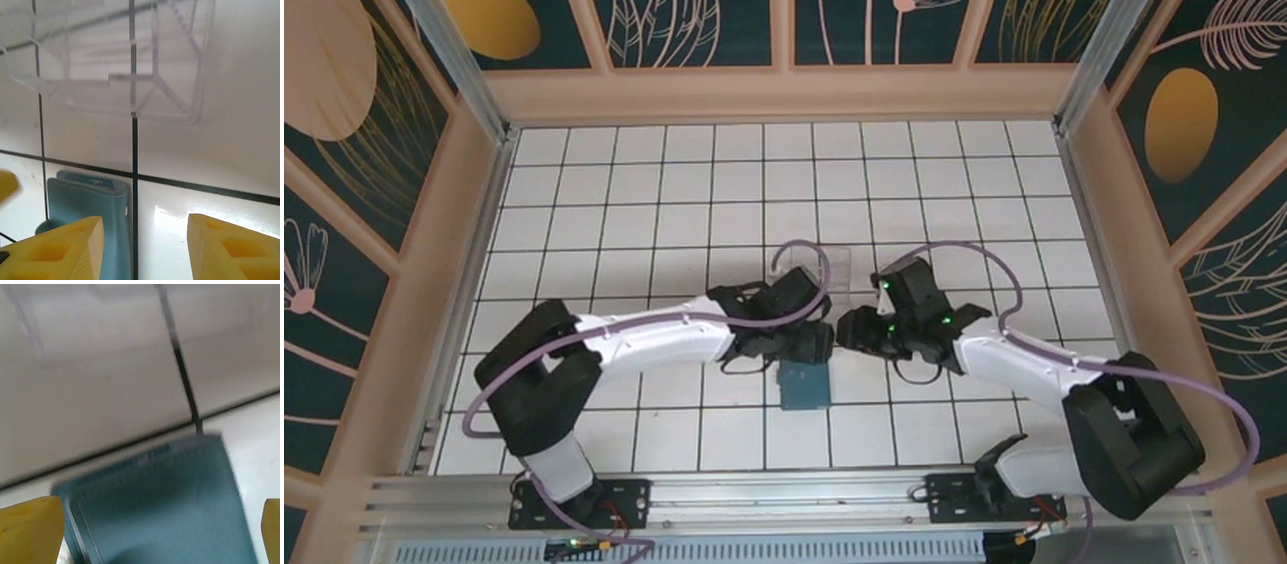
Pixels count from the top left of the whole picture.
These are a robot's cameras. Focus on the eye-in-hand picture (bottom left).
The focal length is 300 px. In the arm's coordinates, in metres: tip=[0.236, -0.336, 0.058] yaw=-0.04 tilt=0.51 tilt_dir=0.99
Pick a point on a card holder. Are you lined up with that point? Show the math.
Card holder: pixel (160, 515)
Spot straight below the gripper: (141, 483)
Gap right in the picture ≈ 0.009 m
Gap up in the picture ≈ -0.014 m
Picture right, in the arm's axes = (cos(yaw), sin(yaw)) = (cos(-0.04), sin(-0.04)) = (0.999, -0.040)
Picture up, in the arm's axes = (-sin(yaw), cos(yaw)) = (0.040, 0.999)
Move = gap right × picture right + gap up × picture up = 0.009 × (0.999, -0.040) + (-0.014) × (0.040, 0.999) = (0.008, -0.014) m
Goal = tip + move = (0.236, -0.336) + (0.008, -0.014) = (0.244, -0.350) m
Distance to move = √(0.008² + (-0.014)²) = 0.016 m
Lined up (within 0.02 m)? 0.016 < 0.02, so yes
